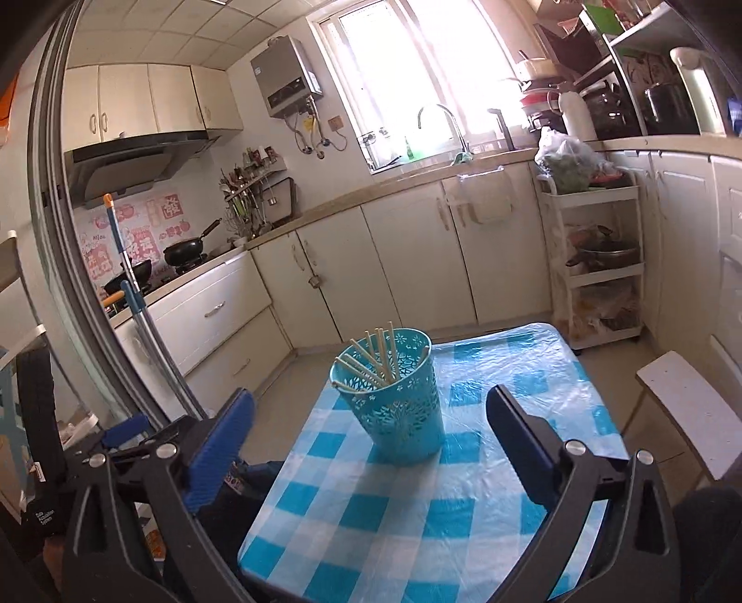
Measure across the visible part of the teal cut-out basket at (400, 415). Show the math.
Actual span ≈ 10.1 cm
Edges: (360, 422), (435, 380)
Span in pixels = sqrt((435 - 360)^2 + (422 - 380)^2) = 86 px
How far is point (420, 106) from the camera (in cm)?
135.6
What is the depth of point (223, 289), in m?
1.27
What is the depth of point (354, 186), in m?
1.65
